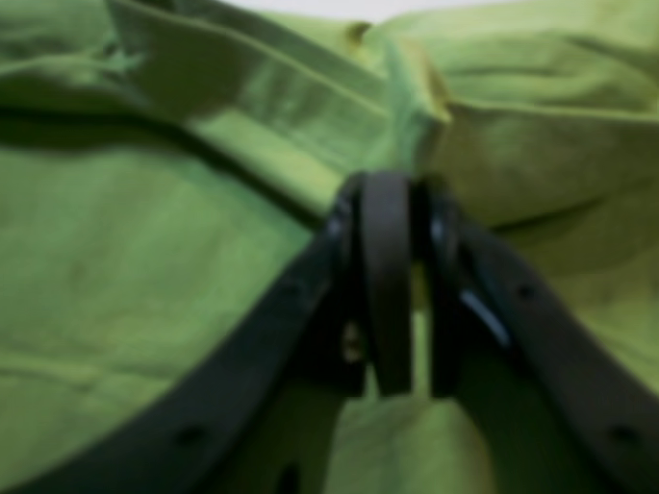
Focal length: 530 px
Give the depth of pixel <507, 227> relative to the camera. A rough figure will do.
About 15cm.
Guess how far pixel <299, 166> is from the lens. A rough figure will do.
About 16cm.
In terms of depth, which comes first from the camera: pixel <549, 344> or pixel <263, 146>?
Pixel <549, 344>.
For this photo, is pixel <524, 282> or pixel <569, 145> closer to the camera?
Pixel <524, 282>.
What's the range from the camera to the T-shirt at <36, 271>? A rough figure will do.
About 18cm.
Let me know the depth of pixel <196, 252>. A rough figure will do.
About 17cm.
